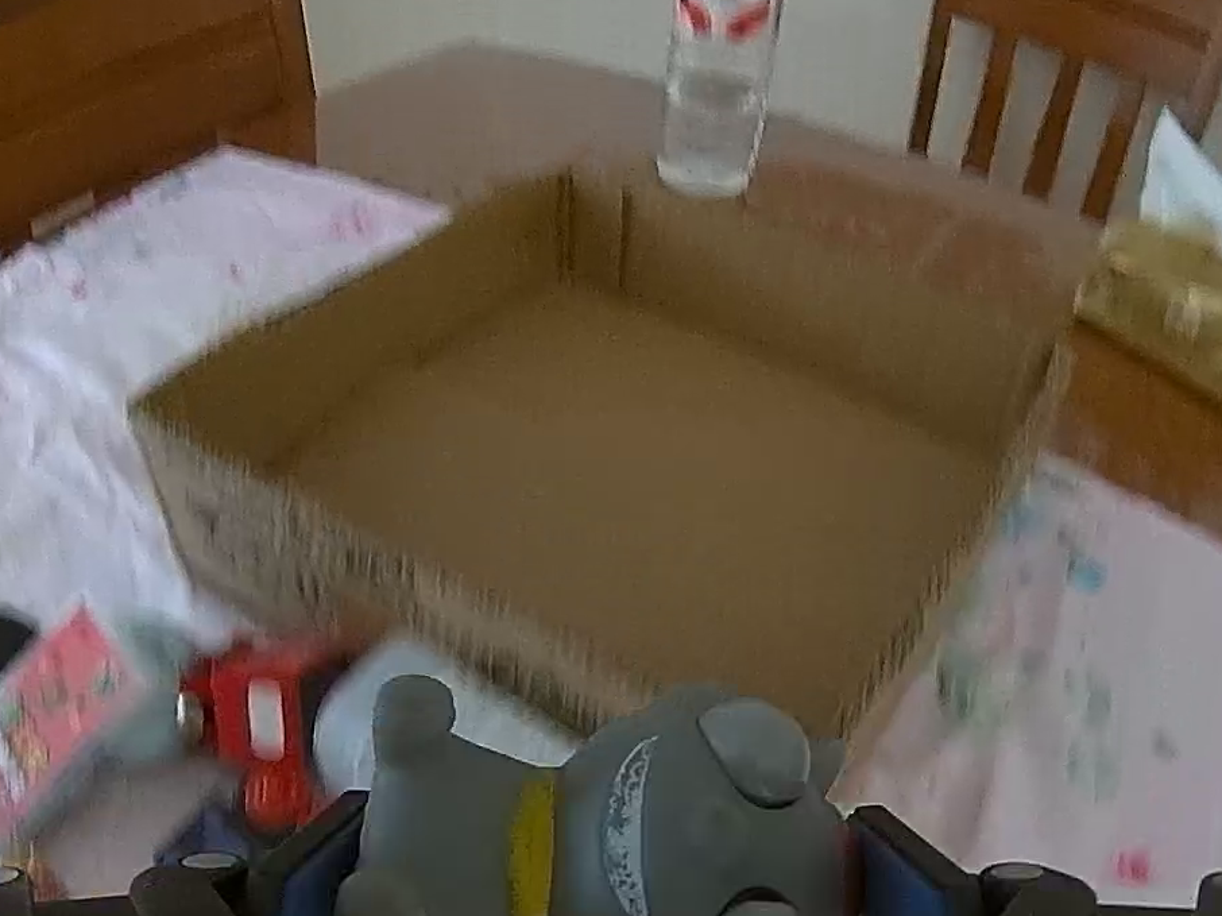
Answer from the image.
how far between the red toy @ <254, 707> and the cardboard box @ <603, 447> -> about 7.3 in
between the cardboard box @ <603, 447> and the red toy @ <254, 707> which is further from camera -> the cardboard box
